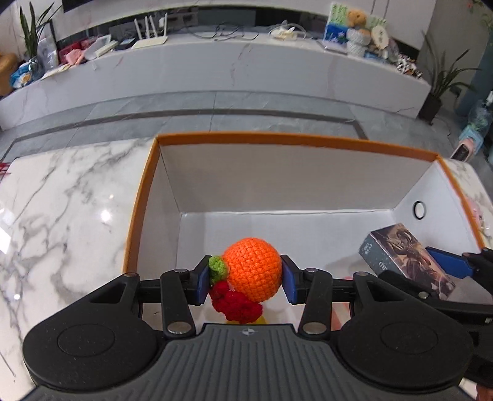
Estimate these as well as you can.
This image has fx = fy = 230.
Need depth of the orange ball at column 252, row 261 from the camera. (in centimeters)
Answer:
12.3 centimeters.
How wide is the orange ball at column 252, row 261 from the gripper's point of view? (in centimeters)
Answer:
3.1 centimeters.
